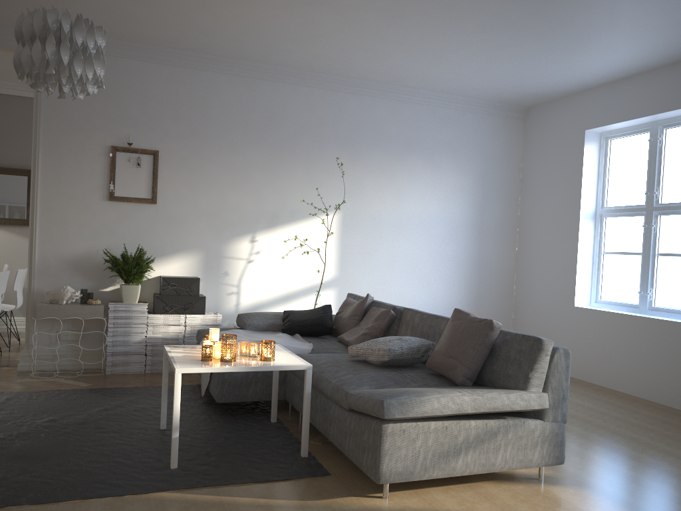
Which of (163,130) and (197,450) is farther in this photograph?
(163,130)

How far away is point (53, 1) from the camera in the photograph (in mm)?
4195

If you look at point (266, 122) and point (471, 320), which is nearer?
point (471, 320)

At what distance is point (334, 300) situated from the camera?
584cm

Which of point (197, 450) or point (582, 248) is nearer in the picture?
point (197, 450)

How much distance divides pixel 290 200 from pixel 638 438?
348cm

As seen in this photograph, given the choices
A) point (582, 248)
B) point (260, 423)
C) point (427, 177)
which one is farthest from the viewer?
point (427, 177)

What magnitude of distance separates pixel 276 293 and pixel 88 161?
2010mm

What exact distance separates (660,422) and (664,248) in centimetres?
164

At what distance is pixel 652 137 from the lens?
5241mm

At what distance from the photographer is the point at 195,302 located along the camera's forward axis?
201 inches

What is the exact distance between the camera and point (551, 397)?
2957 mm

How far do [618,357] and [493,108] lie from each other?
2874 mm

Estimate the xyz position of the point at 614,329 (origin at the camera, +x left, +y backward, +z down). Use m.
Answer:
(-2.46, -5.29, 0.58)

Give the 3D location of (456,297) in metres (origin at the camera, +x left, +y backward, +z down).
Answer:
(-1.25, -6.36, 0.35)

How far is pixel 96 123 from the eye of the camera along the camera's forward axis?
4.99m

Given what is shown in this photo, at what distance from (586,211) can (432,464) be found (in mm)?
3902

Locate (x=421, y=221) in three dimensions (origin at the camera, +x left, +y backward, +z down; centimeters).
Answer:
(-85, -616, -46)

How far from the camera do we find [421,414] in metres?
2.63

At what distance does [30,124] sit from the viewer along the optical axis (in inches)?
264

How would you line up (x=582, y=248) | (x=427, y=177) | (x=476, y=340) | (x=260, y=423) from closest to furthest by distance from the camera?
(x=476, y=340), (x=260, y=423), (x=582, y=248), (x=427, y=177)

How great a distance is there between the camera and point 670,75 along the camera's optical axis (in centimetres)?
486

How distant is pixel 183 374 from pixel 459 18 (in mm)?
3541
